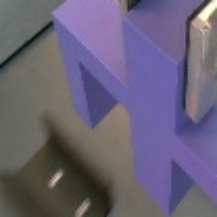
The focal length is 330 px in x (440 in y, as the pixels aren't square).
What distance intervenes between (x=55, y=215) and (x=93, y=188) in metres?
0.052

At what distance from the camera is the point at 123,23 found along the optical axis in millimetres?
132

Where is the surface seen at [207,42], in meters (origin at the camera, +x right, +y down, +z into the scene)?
(0.032, -0.016, 0.104)

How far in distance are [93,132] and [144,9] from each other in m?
0.349

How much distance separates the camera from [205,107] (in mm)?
129

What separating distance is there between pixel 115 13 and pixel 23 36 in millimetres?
416

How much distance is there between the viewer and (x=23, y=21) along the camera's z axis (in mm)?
570

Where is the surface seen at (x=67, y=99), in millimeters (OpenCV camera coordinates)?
(-60, -10, 508)

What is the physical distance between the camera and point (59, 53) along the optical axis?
56.0 centimetres

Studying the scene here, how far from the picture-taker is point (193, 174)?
0.465 ft

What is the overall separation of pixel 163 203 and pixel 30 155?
12.40 inches

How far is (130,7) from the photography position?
0.132m

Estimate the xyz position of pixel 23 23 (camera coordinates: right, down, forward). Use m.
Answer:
(-0.137, -0.104, 0.570)

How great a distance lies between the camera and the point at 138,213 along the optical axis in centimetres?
40.5

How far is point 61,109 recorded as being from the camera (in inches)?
19.68

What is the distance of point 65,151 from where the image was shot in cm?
42.6

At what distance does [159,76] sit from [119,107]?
36.3 cm
